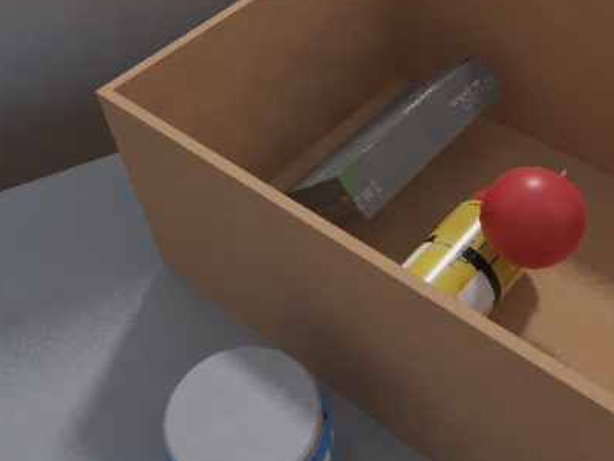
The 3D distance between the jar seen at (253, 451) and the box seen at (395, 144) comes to 24.9 cm.
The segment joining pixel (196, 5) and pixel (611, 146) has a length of 39.5 cm.
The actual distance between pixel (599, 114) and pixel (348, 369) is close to 29.4 cm.
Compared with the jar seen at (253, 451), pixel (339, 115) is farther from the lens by 29.1 cm.
